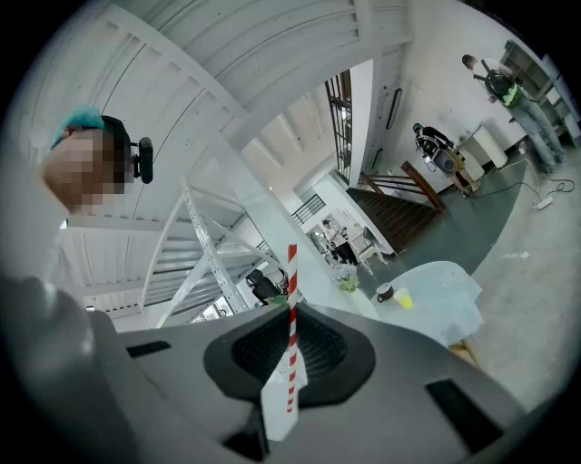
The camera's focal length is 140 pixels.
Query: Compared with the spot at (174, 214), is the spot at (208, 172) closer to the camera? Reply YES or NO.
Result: NO
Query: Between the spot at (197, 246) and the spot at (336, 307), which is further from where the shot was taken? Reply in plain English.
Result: It's the spot at (197, 246).
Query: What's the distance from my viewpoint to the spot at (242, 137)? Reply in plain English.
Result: Looks like 1.25 m.
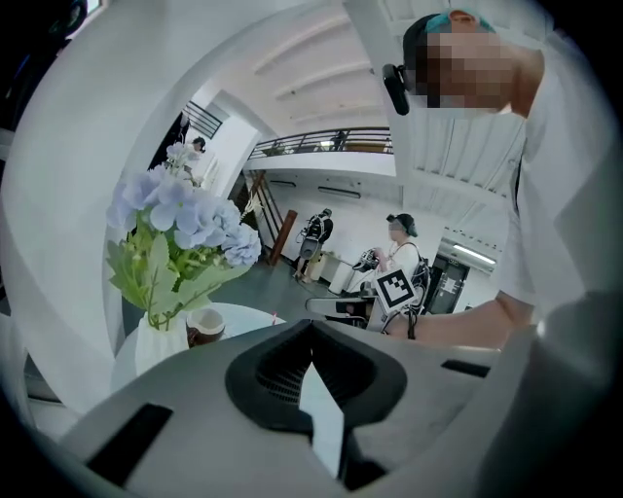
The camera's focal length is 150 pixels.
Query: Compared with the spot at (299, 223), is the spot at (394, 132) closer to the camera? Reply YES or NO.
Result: YES
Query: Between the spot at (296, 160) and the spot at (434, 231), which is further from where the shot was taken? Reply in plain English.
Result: It's the spot at (296, 160).
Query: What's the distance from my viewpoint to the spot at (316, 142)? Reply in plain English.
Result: Looks like 3.42 m.
